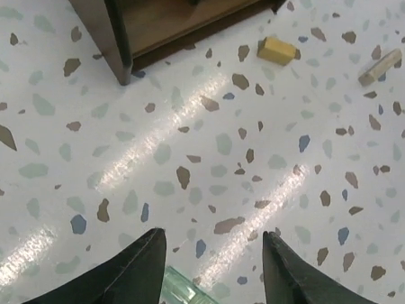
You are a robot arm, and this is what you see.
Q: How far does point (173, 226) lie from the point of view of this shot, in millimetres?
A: 307 mm
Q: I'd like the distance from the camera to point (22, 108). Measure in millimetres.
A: 300 mm
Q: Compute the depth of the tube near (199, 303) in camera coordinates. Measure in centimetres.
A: 28.7 cm
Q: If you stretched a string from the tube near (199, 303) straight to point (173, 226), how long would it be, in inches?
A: 2.7 in
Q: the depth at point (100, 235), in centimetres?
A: 29.3 cm
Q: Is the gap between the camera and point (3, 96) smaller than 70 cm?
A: yes
